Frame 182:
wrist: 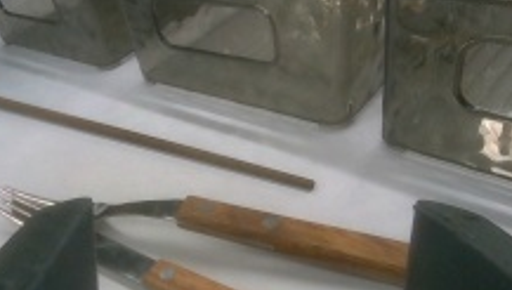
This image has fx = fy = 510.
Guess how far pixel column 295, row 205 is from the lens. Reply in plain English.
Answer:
The distance from the camera to pixel column 295, row 205 is 231 millimeters.
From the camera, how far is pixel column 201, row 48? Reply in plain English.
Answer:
Relative to the camera, pixel column 201, row 48 sits at a depth of 292 millimeters.
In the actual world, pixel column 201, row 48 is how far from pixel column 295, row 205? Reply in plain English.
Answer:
The straight-line distance between pixel column 201, row 48 and pixel column 295, row 205 is 113 millimeters.
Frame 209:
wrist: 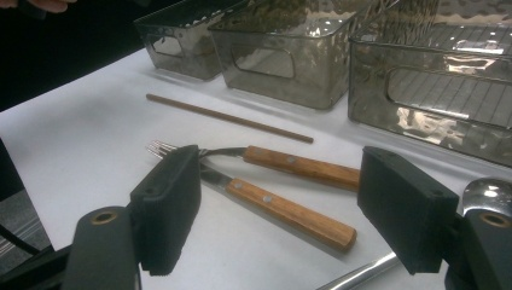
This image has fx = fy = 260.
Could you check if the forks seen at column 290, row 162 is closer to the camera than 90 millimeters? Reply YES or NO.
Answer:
NO
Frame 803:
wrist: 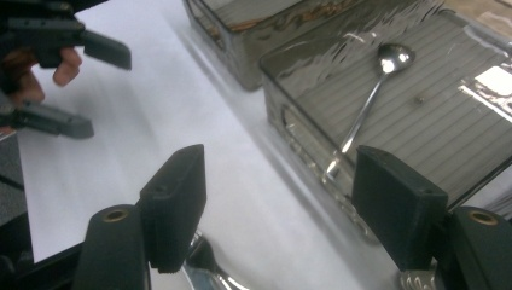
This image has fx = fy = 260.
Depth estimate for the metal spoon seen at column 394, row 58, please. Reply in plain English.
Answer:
The camera is separated from the metal spoon seen at column 394, row 58 by 274 millimeters.
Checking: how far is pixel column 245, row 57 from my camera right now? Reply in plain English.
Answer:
Relative to the camera, pixel column 245, row 57 sits at a depth of 237 millimeters.
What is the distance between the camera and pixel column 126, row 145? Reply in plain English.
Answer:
Seen from the camera, pixel column 126, row 145 lies at a depth of 266 millimeters.
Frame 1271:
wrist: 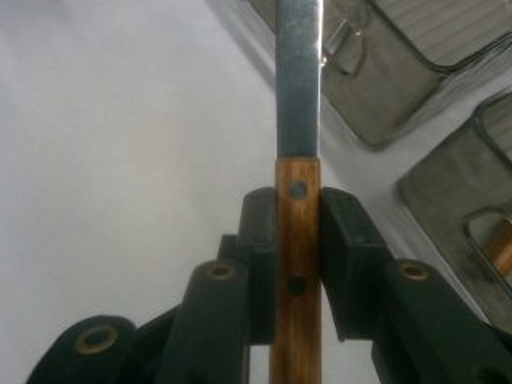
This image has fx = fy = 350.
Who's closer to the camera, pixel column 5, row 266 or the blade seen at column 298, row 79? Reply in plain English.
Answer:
Comparing pixel column 5, row 266 and the blade seen at column 298, row 79, the smaller distance from the camera belongs to the blade seen at column 298, row 79.
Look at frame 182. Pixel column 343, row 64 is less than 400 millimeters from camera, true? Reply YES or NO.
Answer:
YES
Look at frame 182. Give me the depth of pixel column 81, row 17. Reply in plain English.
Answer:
From where the picture was taken, pixel column 81, row 17 is about 350 millimeters away.
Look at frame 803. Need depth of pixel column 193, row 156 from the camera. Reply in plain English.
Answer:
The distance between the camera and pixel column 193, row 156 comes out to 87 millimeters.
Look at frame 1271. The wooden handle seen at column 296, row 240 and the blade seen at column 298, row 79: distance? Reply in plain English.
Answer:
A straight line from the wooden handle seen at column 296, row 240 to the blade seen at column 298, row 79 would be 41 millimeters long.
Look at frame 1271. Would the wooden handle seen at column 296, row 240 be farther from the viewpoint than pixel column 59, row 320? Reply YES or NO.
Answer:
NO
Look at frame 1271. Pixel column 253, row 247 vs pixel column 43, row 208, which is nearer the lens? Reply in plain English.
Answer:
Of pixel column 253, row 247 and pixel column 43, row 208, the camera is closer to pixel column 253, row 247.
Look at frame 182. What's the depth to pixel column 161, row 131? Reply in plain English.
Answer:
Along the camera's viewing axis, pixel column 161, row 131 is 295 millimeters out.
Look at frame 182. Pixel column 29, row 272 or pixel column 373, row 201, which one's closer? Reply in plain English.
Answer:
Of pixel column 373, row 201 and pixel column 29, row 272, nearest the camera position is pixel column 29, row 272.
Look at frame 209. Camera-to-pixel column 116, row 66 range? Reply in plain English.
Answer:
From the look of it, pixel column 116, row 66 is 498 millimeters from the camera.
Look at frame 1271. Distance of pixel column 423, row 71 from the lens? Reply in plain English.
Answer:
Relative to the camera, pixel column 423, row 71 sits at a depth of 135 millimeters.
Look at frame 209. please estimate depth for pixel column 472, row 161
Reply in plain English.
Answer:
The distance between the camera and pixel column 472, row 161 comes out to 189 millimeters.
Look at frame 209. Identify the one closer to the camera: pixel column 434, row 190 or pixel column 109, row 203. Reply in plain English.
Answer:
Depth-wise, of pixel column 434, row 190 and pixel column 109, row 203, the nearer is pixel column 434, row 190.
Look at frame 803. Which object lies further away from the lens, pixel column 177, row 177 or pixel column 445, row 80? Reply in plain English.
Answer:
Of the two, pixel column 177, row 177 and pixel column 445, row 80, the farther is pixel column 445, row 80.
